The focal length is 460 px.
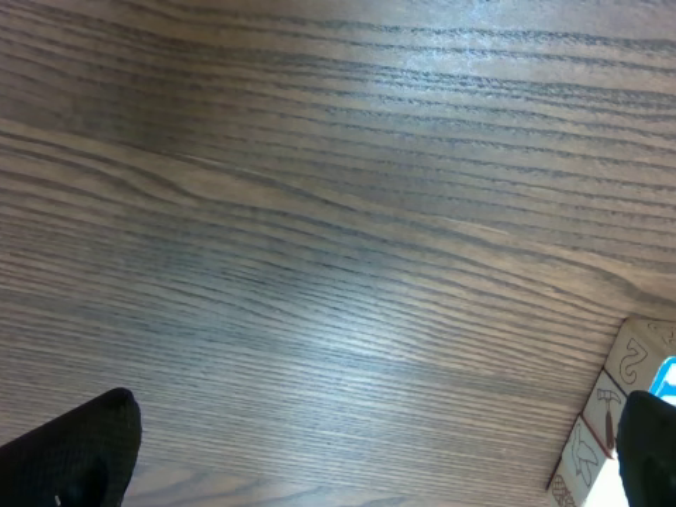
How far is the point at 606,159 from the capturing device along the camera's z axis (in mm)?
175

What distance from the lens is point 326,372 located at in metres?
0.216

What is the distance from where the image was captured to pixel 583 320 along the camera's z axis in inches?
8.12

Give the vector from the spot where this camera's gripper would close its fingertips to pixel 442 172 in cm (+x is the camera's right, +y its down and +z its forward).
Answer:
(3.5, -6.6, 8.2)

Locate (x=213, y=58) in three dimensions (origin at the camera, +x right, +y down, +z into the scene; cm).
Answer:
(-4.2, -6.7, 16.0)

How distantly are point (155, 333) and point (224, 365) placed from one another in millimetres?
33

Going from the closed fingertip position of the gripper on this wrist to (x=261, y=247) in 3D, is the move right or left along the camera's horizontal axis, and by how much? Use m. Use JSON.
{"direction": "left", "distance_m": 0.037}

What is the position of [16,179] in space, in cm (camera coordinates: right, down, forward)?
(-11.9, -2.7, 17.7)

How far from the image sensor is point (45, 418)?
0.738ft

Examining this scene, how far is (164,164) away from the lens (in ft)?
0.574

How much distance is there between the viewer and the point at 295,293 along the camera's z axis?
19.8cm

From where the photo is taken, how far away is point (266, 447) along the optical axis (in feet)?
0.773

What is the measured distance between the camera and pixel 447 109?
16.7 centimetres

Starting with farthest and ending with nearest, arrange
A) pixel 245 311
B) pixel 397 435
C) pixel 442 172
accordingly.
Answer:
1. pixel 397 435
2. pixel 245 311
3. pixel 442 172

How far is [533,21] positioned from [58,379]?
24.7 centimetres

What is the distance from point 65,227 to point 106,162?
0.108ft

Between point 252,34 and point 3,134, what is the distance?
96 millimetres

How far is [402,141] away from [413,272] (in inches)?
2.21

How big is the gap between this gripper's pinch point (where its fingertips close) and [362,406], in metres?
0.137

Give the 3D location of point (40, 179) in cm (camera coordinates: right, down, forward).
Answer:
(-11.0, -2.7, 17.7)

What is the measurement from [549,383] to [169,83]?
215 millimetres

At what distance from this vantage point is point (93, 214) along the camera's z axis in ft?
0.601

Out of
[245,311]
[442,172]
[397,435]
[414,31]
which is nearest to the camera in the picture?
[414,31]

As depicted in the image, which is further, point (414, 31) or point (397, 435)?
point (397, 435)

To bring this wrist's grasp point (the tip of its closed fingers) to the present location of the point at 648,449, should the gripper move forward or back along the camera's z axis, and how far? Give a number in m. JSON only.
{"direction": "back", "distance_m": 0.020}

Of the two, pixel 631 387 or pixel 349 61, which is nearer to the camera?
pixel 349 61
